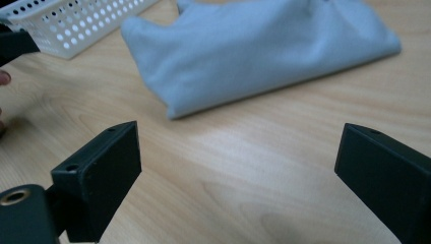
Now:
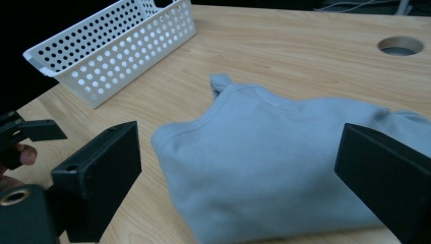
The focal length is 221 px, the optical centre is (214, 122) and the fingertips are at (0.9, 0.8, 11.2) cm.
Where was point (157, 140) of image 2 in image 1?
[126, 26]
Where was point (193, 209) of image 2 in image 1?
[162, 78]
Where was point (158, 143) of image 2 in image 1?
[126, 29]
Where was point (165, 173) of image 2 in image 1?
[135, 56]
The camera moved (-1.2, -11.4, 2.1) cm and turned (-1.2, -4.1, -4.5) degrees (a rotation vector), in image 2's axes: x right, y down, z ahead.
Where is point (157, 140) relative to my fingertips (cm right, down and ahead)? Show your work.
Match in image 1: (126, 26)
Lens distortion: small
With the camera's turn undone = (126, 26) rotated by (1.2, 4.1, 4.5) degrees = (151, 17)
Parallax in y = 17 − 140 = -123 px
Pixels from centre = 17 − 122 = -105 px
Depth = (focal length × move down − pixels from centre × move ahead) ÷ parallax = (221 × (-11.4) − (-105) × 2.1) ÷ (-123) = (-2519.4 − (-220.5)) ÷ (-123) = -2298.9 ÷ (-123) = 18.7 cm
Right of the camera = (x − centre x) × depth ÷ focal length = (157 − 214) × 18.7 ÷ 221 = -4.8 cm
Down from the camera = (y − centre y) × depth ÷ focal length = (140 − 122) × 18.7 ÷ 221 = 1.5 cm
From the fingertips = (right, down, depth) − fingertips = (-4.8, 1.5, 18.7) − (0.9, 0.8, 11.2) = (-5.7, 0.7, 7.5) cm
If I closed now, would that point be between the fingertips? no
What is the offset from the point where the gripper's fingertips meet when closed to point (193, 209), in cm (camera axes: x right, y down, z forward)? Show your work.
Match in image 1: (162, 78)
Lens distortion: small
With the camera's turn undone = (162, 78) rotated by (1.2, 4.1, 4.5) degrees = (182, 71)
Parallax in y = 71 − 209 = -138 px
Pixels from centre = 71 − 122 = -51 px
Depth = (focal length × move down − pixels from centre × move ahead) ÷ parallax = (221 × (-11.4) − (-51) × 2.1) ÷ (-138) = (-2519.4 − (-107.1)) ÷ (-138) = -2412.3 ÷ (-138) = 17.5 cm
Right of the camera = (x − centre x) × depth ÷ focal length = (193 − 214) × 17.5 ÷ 221 = -1.7 cm
Down from the camera = (y − centre y) × depth ÷ focal length = (209 − 122) × 17.5 ÷ 221 = 6.9 cm
From the fingertips = (right, down, depth) − fingertips = (-1.7, 6.9, 17.5) − (0.9, 0.8, 11.2) = (-2.6, 6.1, 6.3) cm
If I closed now, would that point be between the fingertips? no
